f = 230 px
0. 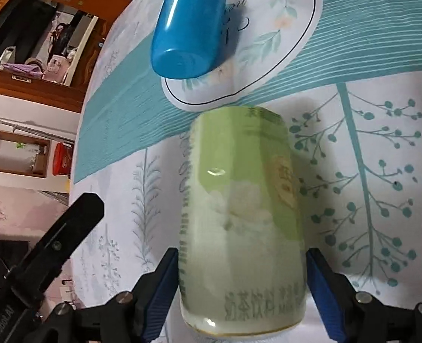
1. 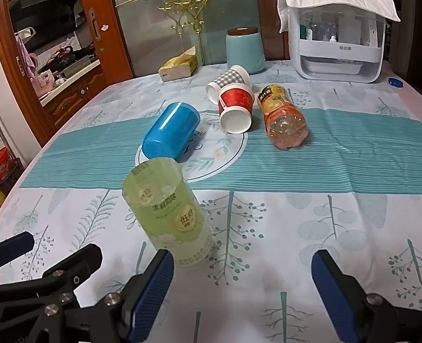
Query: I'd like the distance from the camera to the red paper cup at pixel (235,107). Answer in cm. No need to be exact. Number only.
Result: 36
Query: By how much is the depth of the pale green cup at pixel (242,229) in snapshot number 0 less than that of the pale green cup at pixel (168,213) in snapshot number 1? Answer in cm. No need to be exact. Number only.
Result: 9
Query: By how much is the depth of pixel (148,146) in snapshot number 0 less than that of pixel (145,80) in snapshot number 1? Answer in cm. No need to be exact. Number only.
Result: 53
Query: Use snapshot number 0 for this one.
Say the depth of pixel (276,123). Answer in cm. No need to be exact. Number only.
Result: 11
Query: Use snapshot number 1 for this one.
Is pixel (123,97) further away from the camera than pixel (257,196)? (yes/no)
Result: Yes.
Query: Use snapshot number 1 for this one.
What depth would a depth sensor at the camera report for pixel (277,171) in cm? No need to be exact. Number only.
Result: 31
